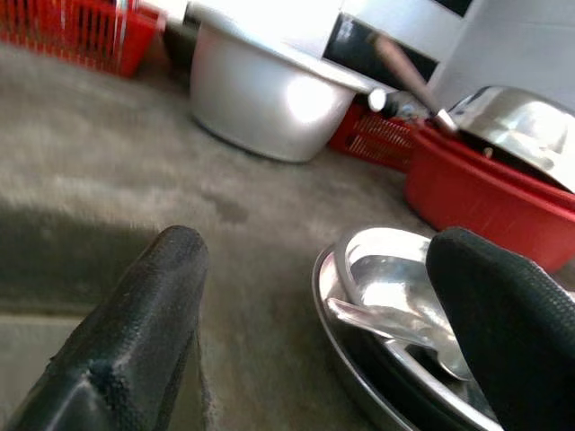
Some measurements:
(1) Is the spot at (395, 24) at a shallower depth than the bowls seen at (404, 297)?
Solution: No
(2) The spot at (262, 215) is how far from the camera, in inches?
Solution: 12.2 in
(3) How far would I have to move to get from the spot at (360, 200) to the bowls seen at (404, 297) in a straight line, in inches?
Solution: 8.5 in
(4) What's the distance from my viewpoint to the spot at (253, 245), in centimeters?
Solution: 26.6 cm
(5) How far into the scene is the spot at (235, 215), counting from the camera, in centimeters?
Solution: 29.3 cm
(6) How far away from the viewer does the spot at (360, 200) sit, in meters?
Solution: 0.443 m
